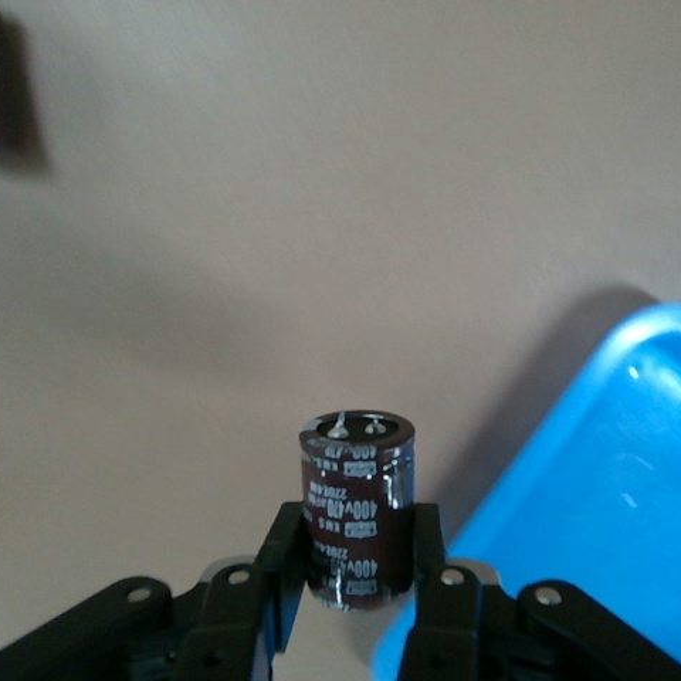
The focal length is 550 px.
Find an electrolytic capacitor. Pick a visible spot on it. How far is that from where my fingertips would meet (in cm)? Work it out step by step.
Where the fingertips would meet: pixel (358, 554), depth ~ 16.4 cm
Electrolytic capacitor: pixel (355, 505), depth ~ 13.5 cm
Forward = object depth - fingertip depth = 13.5 - 16.4 = -2.9 cm
Right of the fingertips ~ 0.1 cm
Down from the fingertips ~ -2.3 cm
Straight-line distance = sqrt(forward**2 + right**2 + down**2) = sqrt((-2.9)**2 + 0.1**2 + (-2.3)**2) = 3.7 cm
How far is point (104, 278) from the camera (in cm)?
26.6
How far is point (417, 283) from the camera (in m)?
0.273
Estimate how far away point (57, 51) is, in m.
0.243
